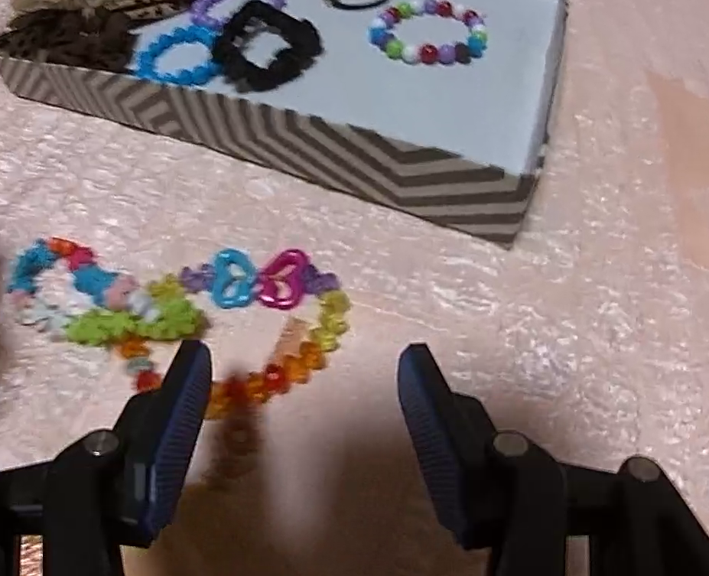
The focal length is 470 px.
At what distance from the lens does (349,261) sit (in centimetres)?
16.5

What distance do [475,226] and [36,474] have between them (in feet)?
0.491

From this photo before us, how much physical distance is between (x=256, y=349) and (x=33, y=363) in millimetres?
89

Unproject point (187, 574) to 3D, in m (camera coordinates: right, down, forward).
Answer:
(-0.045, 0.086, 0.112)

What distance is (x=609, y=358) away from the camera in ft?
0.463

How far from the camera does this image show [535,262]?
0.530ft

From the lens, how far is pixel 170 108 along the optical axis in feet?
0.585

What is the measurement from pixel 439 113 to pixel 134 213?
0.143 metres

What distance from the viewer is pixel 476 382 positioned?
0.463 ft

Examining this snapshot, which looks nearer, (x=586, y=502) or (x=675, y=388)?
(x=586, y=502)

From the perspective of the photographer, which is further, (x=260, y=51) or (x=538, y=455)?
(x=260, y=51)

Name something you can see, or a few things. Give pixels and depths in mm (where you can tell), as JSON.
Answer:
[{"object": "tray", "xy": [321, 160], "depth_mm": 166}, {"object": "pink blanket", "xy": [627, 245], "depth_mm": 163}, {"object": "bead necklace", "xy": [183, 307]}]

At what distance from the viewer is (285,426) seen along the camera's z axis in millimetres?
136

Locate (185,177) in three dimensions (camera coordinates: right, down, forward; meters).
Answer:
(-0.073, -0.048, 0.190)

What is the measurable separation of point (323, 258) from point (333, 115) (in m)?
0.077

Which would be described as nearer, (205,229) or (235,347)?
(235,347)

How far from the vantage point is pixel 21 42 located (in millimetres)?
221

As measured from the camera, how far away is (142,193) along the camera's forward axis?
0.186 metres
